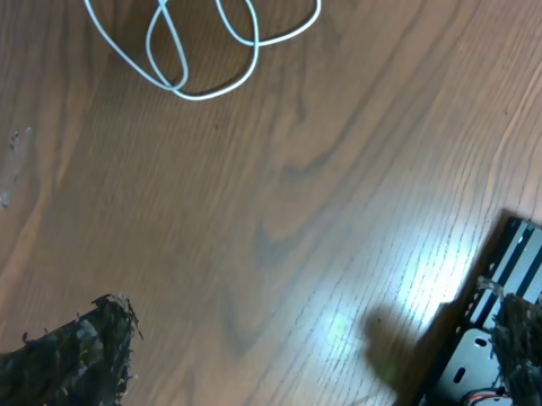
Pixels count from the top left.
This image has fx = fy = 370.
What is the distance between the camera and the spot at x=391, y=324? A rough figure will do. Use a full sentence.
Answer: The camera sees the spot at x=391, y=324 at a depth of 0.34 m.
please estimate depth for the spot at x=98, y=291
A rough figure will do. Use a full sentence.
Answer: Relative to the camera, the spot at x=98, y=291 sits at a depth of 0.36 m.
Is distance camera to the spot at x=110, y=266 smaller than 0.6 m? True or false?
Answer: true
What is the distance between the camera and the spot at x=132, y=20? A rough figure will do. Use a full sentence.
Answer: The spot at x=132, y=20 appears at a camera distance of 0.33 m.
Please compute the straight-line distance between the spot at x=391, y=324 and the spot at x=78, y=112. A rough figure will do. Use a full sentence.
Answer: The distance separating the spot at x=391, y=324 and the spot at x=78, y=112 is roughly 0.35 m.
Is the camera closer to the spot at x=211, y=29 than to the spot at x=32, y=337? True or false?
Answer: true
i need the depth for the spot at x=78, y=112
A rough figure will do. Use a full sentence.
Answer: The spot at x=78, y=112 is at a depth of 0.35 m.
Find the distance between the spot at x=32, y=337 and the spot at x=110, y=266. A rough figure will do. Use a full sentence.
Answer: The segment joining the spot at x=32, y=337 and the spot at x=110, y=266 has a length of 0.11 m.
